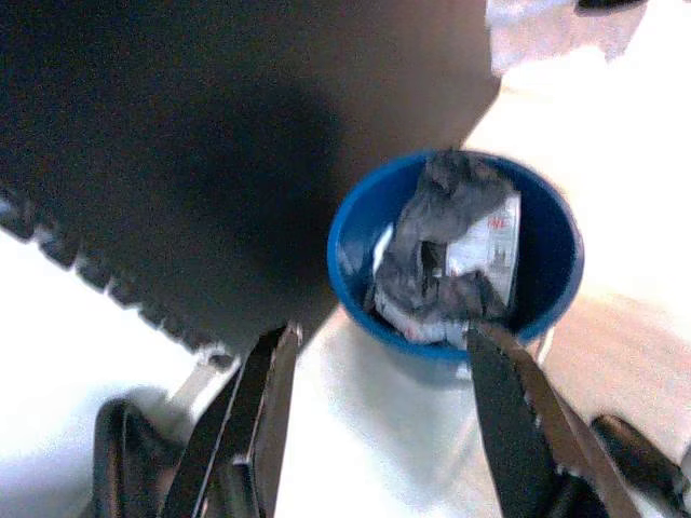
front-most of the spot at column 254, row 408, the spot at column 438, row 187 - The spot at column 254, row 408
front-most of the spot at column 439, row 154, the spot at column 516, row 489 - The spot at column 516, row 489
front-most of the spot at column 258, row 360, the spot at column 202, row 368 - The spot at column 258, row 360
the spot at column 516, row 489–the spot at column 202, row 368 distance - 73.8 centimeters
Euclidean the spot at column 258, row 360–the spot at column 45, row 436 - 63.8 centimeters
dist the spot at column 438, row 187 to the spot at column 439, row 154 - 4.3 centimeters
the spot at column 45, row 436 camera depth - 55.9 centimeters
